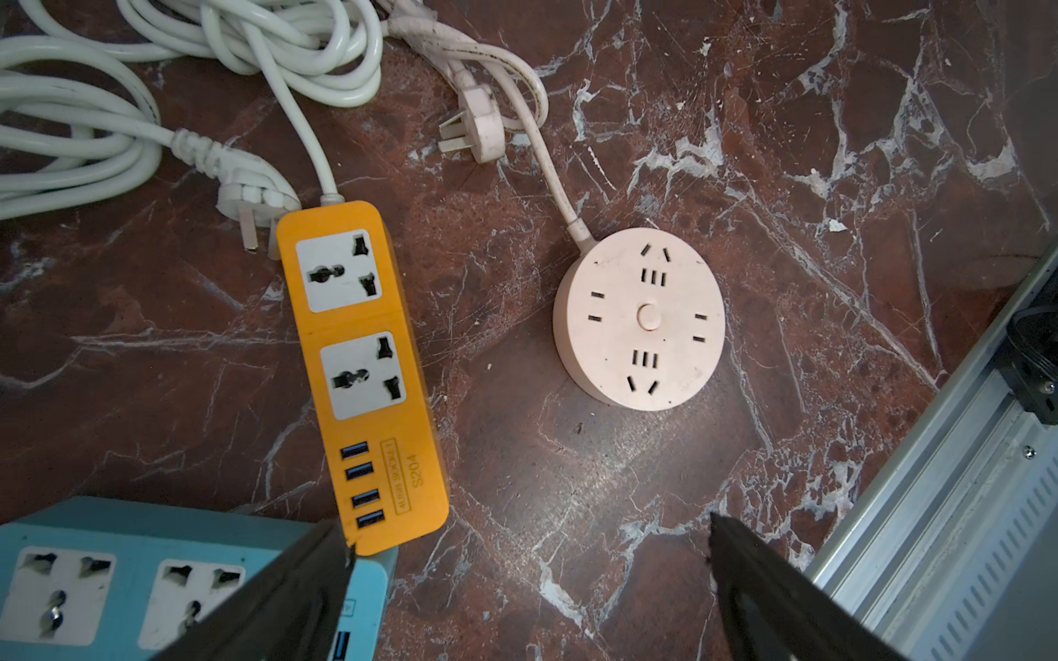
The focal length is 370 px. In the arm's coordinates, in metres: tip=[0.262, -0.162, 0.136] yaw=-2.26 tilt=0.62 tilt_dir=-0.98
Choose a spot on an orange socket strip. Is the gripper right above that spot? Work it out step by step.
Orange socket strip: at (336, 249)
Going straight down, the gripper lands at: (482, 448)
Error right in the image ≈ -0.077 m
Error up in the image ≈ 0.098 m
Image right, in the arm's axes = (cos(yaw), sin(yaw)) = (cos(-2.26), sin(-2.26)) = (-0.636, -0.772)
Image up, in the arm's axes = (-sin(yaw), cos(yaw)) = (0.772, -0.636)
Move = error right × image right + error up × image up = -0.077 × (-0.636, -0.772) + 0.098 × (0.772, -0.636) = (0.125, -0.003) m
New position = tip + move = (0.262, -0.162) + (0.125, -0.003) = (0.387, -0.165) m
Distance to move = √(0.125² + (-0.003)²) = 0.125 m
Lined up (within 0.02 m)? 0.125 ≥ 0.02, so no
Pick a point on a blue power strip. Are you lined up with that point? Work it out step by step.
Blue power strip: at (119, 538)
Going straight down, the gripper lands at: (482, 448)
Error right in the image ≈ -0.156 m
Error up in the image ≈ -0.025 m
Image right, in the arm's axes = (cos(yaw), sin(yaw)) = (cos(-2.26), sin(-2.26)) = (-0.636, -0.772)
Image up, in the arm's axes = (-sin(yaw), cos(yaw)) = (0.772, -0.636)
Move = error right × image right + error up × image up = -0.156 × (-0.636, -0.772) + (-0.025) × (0.772, -0.636) = (0.080, 0.136) m
New position = tip + move = (0.262, -0.162) + (0.080, 0.136) = (0.342, -0.026) m
Distance to move = √(0.080² + 0.136²) = 0.158 m
Lined up (within 0.02 m)? 0.158 ≥ 0.02, so no
